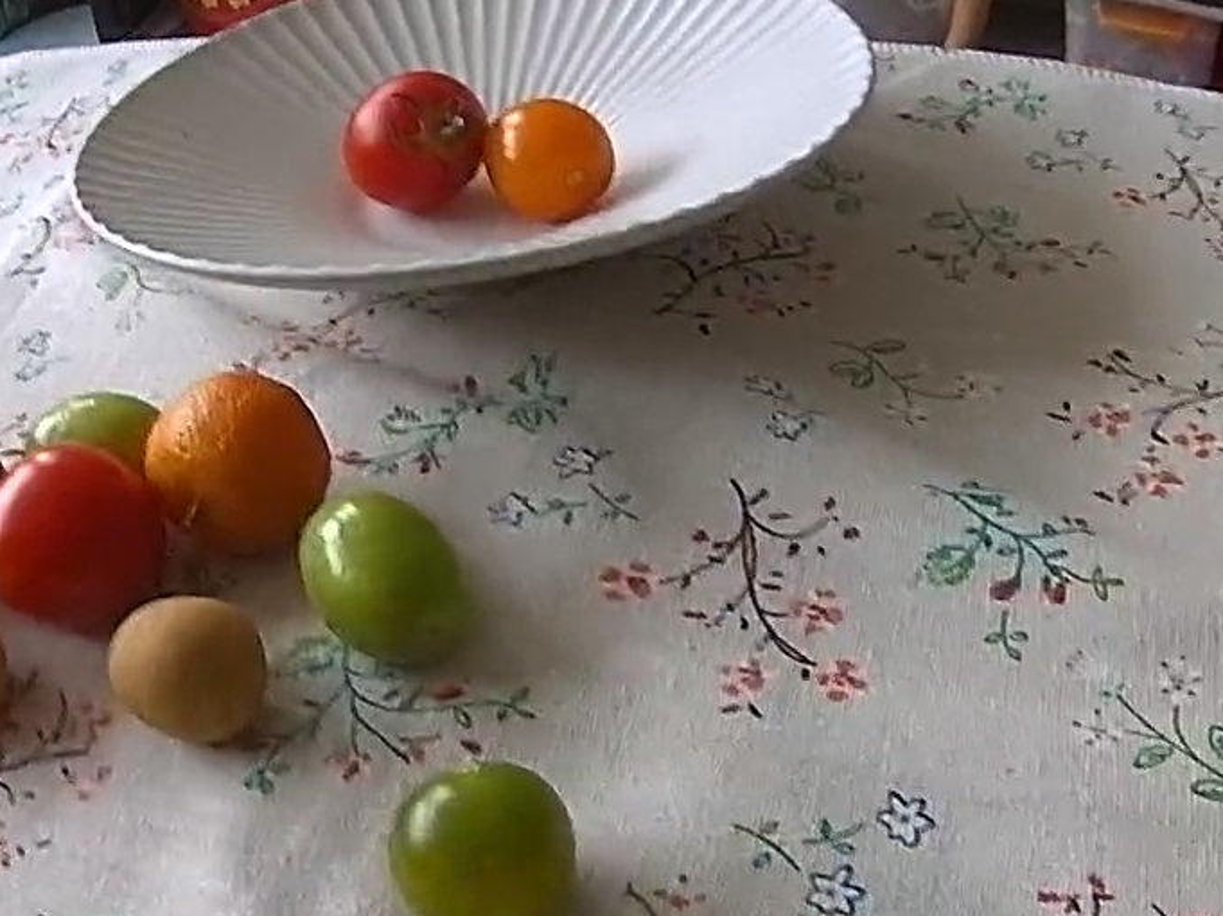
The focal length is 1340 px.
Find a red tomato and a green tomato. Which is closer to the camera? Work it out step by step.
Red tomato: at (67, 539), depth: about 23.9 cm
Green tomato: at (476, 839), depth: about 18.8 cm
Compare the depths: 18.8 < 23.9
Closer: green tomato
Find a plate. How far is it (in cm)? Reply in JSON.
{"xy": [715, 78], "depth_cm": 33.8}
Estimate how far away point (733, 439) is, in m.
0.268
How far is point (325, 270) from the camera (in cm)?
25.3
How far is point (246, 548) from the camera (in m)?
0.252
